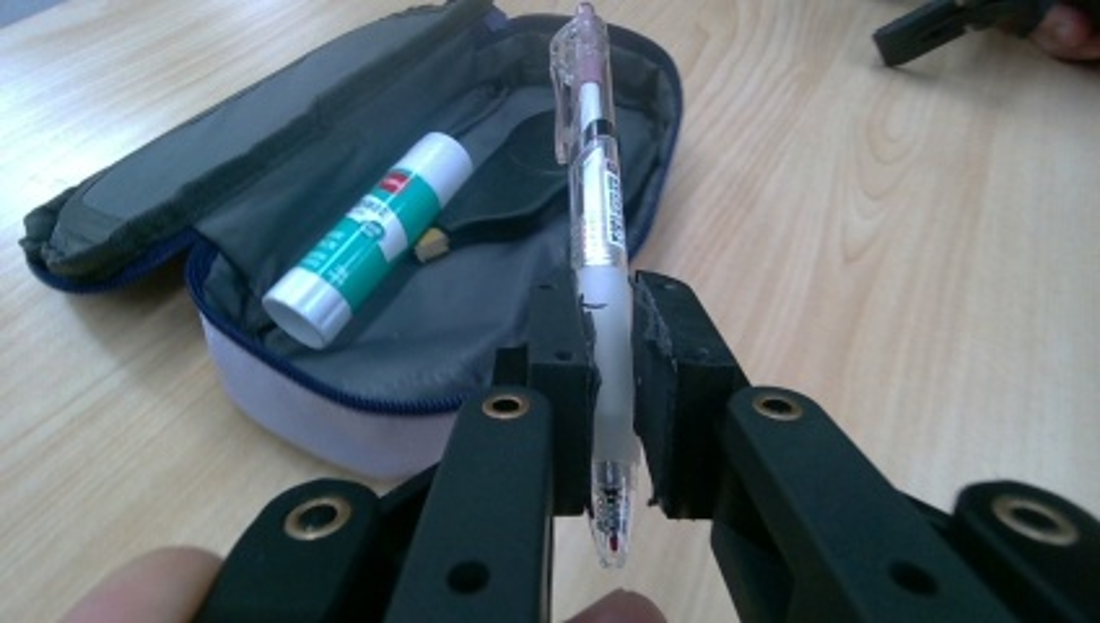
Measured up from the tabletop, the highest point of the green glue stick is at 3.3 centimetres.
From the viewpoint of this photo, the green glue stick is 18.2 centimetres away.
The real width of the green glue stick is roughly 2.3 centimetres.
